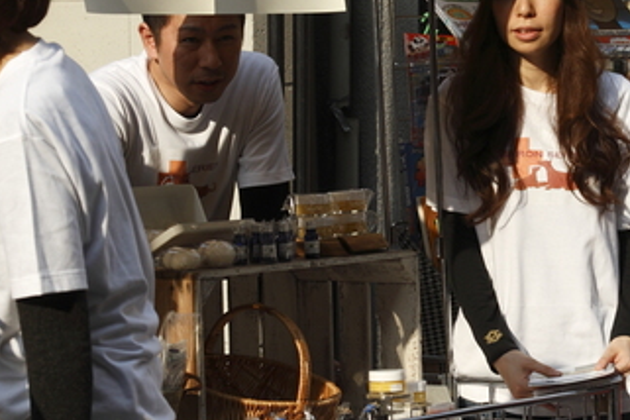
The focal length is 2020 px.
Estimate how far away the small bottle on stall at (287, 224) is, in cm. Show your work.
Edges: (288, 195), (288, 261)
Real size ~ 15.9 cm
Apparent size = 261 - 195 = 66 px
Depth = focal length * real size / apparent size = 2020 * 15.9 / 66 = 486.6 cm
